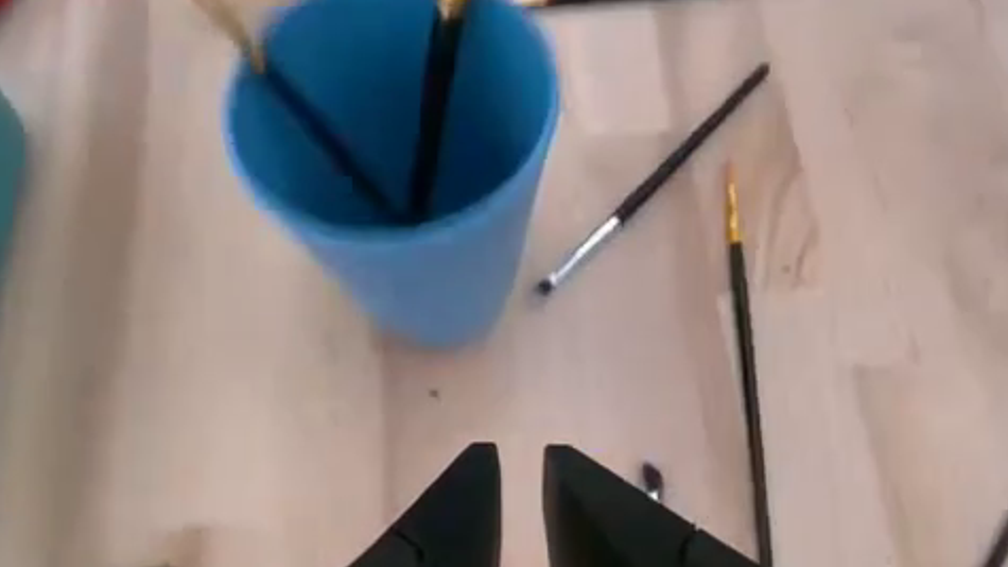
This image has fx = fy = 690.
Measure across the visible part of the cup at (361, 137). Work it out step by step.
Physical size ≈ 8.5 cm
Endpoints: (227, 101), (536, 185)
Size in pixels = √((536 - 227)² + (185 - 101)²) = 320 px
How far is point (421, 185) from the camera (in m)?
0.23
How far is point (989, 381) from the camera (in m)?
0.26
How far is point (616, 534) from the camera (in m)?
0.07
